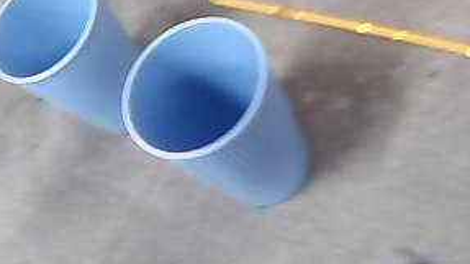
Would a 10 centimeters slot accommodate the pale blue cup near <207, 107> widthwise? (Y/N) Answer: Y
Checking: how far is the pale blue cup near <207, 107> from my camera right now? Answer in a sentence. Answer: From the viewpoint of this photo, the pale blue cup near <207, 107> is 45.4 centimeters away.
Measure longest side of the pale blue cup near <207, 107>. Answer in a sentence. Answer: Based on the photo, the length of the pale blue cup near <207, 107> is estimated at 11.3 centimeters.
